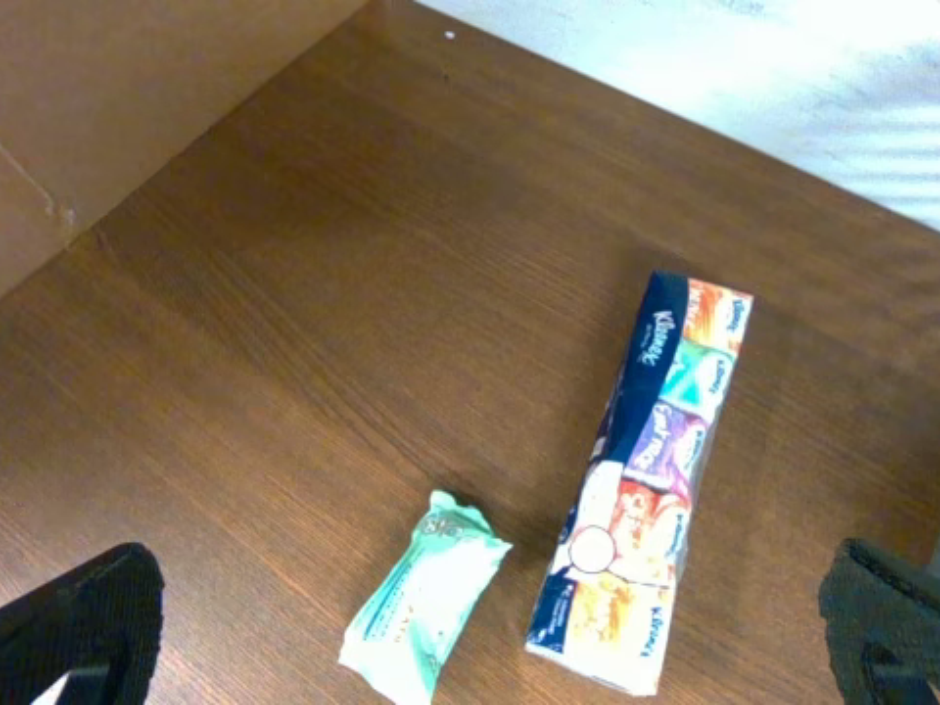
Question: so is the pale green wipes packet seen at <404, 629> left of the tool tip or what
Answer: Yes.

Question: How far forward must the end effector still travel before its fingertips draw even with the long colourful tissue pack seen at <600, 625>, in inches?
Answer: 7.0in along the approach axis.

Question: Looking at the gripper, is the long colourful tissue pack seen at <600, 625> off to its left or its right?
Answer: I'm going with right.

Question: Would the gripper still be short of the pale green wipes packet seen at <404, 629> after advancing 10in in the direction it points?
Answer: No.

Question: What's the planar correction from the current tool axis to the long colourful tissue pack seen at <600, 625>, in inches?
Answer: It's 1.8in right and 8.5in down in the gripper's frame.

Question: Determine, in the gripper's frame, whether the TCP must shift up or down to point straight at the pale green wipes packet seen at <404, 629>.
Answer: To aim directly at the pale green wipes packet seen at <404, 629>, the end effector must shift, in its own frame, down.

